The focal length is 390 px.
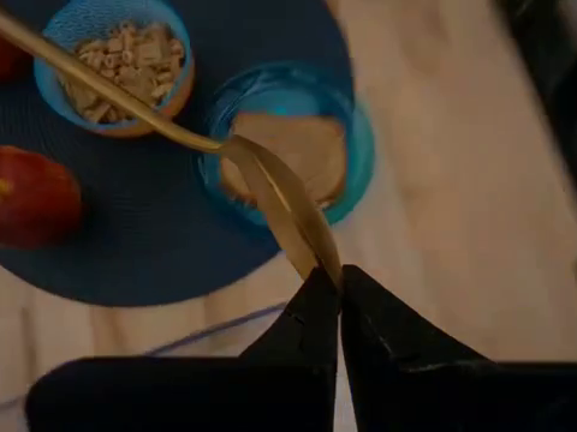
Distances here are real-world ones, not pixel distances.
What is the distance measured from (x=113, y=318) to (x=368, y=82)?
1.000 feet

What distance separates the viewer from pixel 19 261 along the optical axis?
13.20 inches

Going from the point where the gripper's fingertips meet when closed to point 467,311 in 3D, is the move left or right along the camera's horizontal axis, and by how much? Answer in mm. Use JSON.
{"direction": "right", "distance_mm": 133}

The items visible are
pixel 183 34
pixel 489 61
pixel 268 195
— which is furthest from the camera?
pixel 489 61

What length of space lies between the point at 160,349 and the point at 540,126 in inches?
15.34

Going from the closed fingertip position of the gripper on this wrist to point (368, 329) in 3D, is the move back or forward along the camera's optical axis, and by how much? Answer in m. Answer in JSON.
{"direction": "back", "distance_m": 0.035}

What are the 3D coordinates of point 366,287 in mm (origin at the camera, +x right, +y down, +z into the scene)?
(18, 16, 89)

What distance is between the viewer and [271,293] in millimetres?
324

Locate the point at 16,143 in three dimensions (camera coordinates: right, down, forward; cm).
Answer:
(-24.4, -6.5, 35.9)

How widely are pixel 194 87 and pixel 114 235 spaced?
151 mm

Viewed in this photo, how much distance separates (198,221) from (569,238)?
1.058ft

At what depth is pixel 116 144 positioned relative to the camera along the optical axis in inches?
13.96

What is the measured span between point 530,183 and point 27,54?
474mm

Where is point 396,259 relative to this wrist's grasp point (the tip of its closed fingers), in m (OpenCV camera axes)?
(0.076, 0.017, 0.218)

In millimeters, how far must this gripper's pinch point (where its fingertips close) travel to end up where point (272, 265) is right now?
223

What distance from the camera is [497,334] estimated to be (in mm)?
310

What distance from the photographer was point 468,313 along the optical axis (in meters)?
0.315

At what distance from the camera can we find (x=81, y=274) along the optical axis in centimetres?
33.1

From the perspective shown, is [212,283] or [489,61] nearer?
[212,283]

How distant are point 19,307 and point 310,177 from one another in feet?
0.867

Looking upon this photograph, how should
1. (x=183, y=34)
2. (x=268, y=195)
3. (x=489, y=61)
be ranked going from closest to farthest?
1. (x=268, y=195)
2. (x=183, y=34)
3. (x=489, y=61)

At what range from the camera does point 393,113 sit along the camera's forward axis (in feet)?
1.168

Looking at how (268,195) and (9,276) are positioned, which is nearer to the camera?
(268,195)

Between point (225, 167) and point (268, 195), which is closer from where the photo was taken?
point (268, 195)

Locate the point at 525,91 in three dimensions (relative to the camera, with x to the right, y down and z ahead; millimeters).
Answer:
(226, -118, 357)

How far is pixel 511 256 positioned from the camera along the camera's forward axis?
0.324m

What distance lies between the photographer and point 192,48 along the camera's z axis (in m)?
0.371
